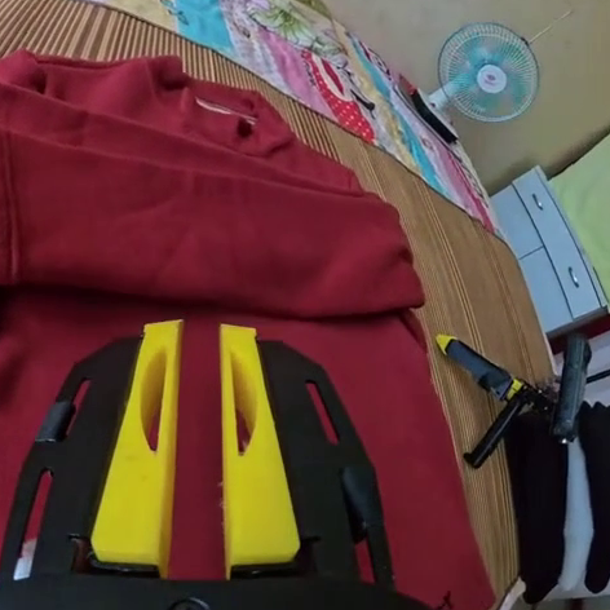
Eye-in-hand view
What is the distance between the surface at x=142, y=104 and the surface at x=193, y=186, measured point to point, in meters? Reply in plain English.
Going straight from the surface at x=142, y=104 to the surface at x=193, y=186 covers 0.118 meters.
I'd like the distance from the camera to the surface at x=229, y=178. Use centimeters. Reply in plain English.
The depth of the surface at x=229, y=178 is 32.4 centimeters.
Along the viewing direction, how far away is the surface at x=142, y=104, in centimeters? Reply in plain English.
The z-distance from the camera to the surface at x=142, y=104 is 30.6 centimeters.
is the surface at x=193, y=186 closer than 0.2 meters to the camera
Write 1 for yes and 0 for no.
0
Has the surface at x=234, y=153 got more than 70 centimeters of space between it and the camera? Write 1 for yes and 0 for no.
0
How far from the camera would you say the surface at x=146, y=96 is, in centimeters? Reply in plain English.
The z-distance from the camera to the surface at x=146, y=96 is 31.1 centimeters.
